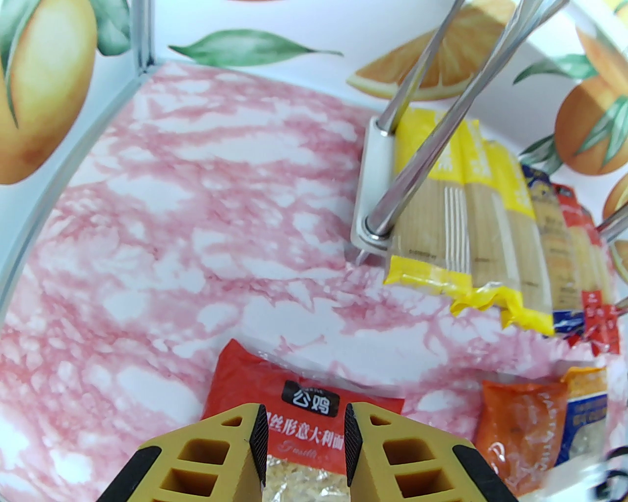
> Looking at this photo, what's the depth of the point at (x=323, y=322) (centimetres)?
32.8 centimetres.
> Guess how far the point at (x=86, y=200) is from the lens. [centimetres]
31.8 centimetres.
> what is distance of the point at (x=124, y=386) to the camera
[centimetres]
24.7 centimetres.
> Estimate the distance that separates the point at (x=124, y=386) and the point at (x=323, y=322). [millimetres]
208 millimetres.
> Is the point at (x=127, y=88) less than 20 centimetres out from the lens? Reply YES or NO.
NO.
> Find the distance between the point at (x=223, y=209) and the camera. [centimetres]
35.9 centimetres.
